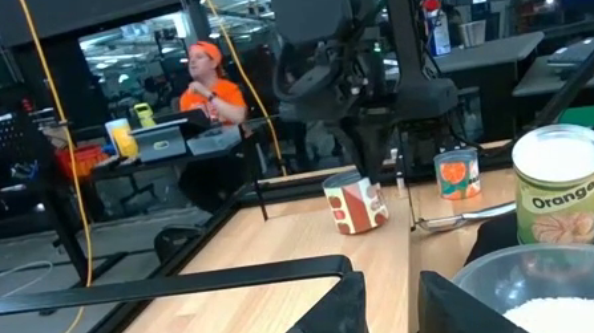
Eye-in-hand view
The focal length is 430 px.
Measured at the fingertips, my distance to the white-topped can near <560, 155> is 273 mm.
